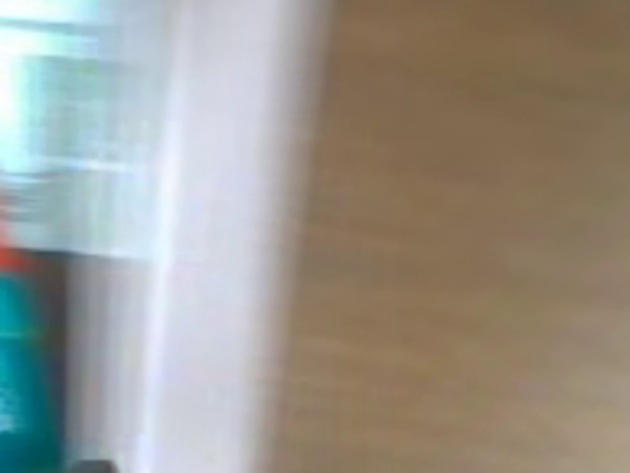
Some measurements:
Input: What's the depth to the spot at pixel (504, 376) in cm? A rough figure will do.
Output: 23 cm
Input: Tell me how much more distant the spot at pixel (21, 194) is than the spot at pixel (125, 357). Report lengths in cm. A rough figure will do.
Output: 6 cm
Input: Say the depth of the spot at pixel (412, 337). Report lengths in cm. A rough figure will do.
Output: 24 cm
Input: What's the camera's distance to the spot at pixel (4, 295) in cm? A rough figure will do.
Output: 22 cm
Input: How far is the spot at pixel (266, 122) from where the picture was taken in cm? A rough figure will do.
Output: 21 cm
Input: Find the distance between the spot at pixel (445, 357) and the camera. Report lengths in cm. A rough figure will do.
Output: 24 cm
